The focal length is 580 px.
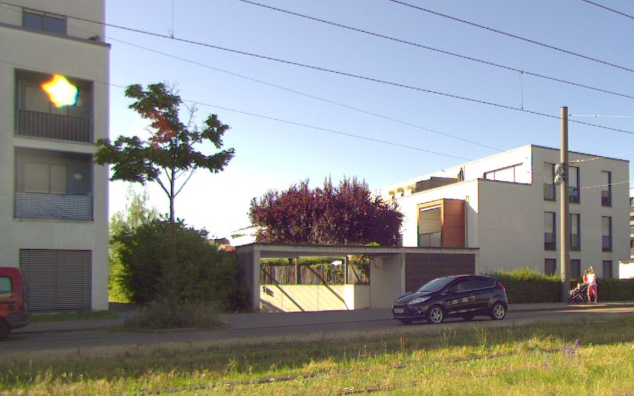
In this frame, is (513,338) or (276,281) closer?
(513,338)

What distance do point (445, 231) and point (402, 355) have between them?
2402 centimetres

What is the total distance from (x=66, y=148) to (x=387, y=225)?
16.1 meters

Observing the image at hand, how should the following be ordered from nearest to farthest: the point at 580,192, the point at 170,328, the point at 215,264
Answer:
the point at 170,328 → the point at 215,264 → the point at 580,192

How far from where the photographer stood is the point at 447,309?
16.7 meters

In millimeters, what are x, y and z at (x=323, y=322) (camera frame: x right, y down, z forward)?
(172, 3218, 15498)

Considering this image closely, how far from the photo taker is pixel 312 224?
109ft

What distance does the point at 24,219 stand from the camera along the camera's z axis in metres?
22.5

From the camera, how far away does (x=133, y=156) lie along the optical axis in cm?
1647

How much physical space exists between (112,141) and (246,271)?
845cm

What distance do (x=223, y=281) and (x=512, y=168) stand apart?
20544 mm

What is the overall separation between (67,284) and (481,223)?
20.6m

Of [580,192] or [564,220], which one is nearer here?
[564,220]

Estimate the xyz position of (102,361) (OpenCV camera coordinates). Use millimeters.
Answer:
(-3161, 2351, 9000)

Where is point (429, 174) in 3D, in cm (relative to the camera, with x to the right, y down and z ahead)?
(779, -157, 3989)

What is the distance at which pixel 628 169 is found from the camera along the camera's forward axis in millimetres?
38203

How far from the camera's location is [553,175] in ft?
94.4

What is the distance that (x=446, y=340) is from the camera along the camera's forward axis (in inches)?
433

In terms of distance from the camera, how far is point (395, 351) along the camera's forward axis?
9.79 meters

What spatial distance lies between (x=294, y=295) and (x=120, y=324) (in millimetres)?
17061

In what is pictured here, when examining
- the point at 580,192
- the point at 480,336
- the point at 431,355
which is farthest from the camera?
the point at 580,192

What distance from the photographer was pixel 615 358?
24.2ft
